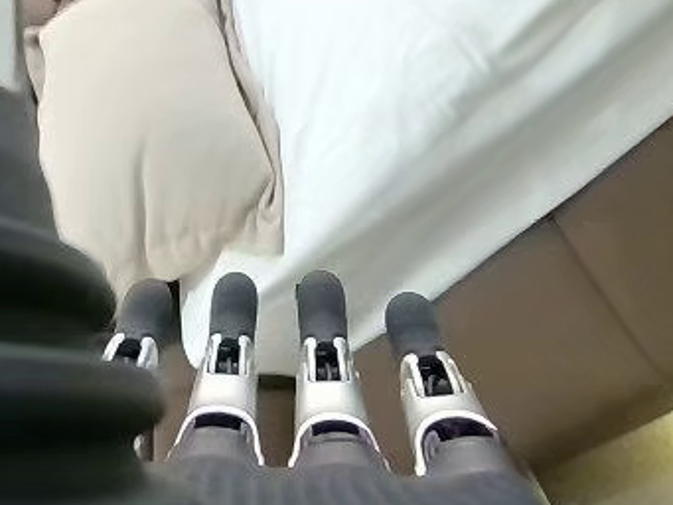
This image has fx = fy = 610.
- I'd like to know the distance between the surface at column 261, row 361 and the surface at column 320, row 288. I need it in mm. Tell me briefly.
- Close to 596mm.
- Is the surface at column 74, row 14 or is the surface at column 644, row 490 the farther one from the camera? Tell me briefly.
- the surface at column 74, row 14
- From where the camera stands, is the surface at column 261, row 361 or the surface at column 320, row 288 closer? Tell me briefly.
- The surface at column 320, row 288 is nearer the lens.
